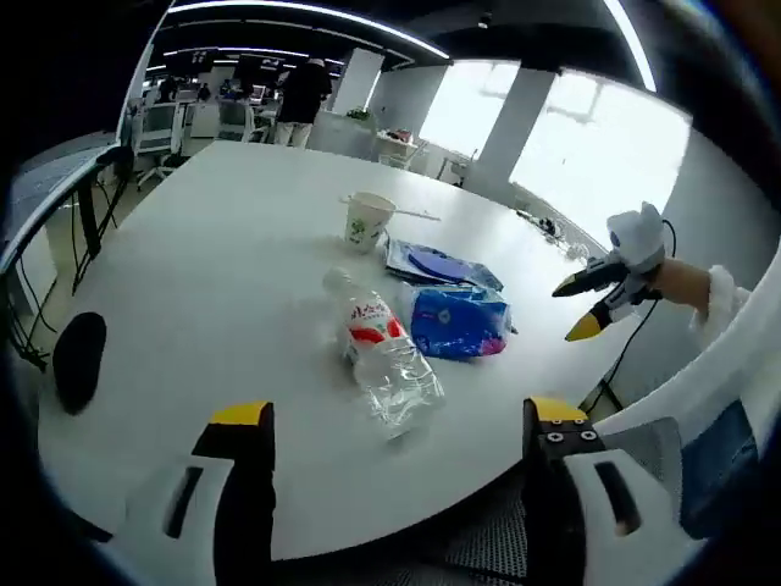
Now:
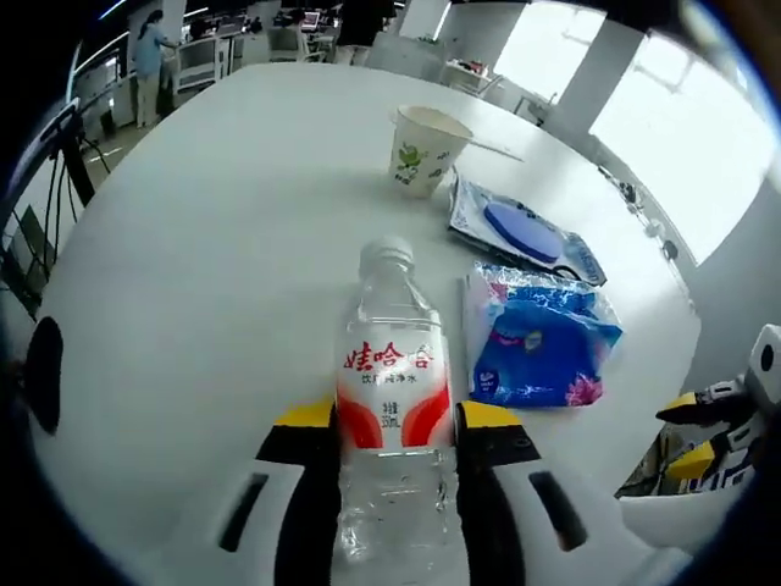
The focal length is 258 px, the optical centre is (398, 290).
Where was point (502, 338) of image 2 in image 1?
[423, 314]
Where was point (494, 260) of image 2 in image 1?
[417, 283]
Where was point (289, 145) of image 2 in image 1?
[274, 219]
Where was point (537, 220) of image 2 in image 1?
[448, 258]
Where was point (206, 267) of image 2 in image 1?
[242, 290]
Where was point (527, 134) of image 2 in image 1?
[447, 196]
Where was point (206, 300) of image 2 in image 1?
[247, 307]
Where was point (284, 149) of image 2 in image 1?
[272, 221]
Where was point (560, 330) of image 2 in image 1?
[461, 308]
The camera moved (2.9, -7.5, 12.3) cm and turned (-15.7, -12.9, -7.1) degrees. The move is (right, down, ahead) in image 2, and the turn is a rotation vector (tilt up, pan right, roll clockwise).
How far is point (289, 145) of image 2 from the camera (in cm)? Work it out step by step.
Match in image 1: (274, 219)
Lens distortion: too large to triangulate
Depth ≈ 25.3 cm
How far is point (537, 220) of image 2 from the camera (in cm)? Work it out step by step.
Match in image 1: (448, 258)
Lens distortion: too large to triangulate
Depth ≈ 29.8 cm
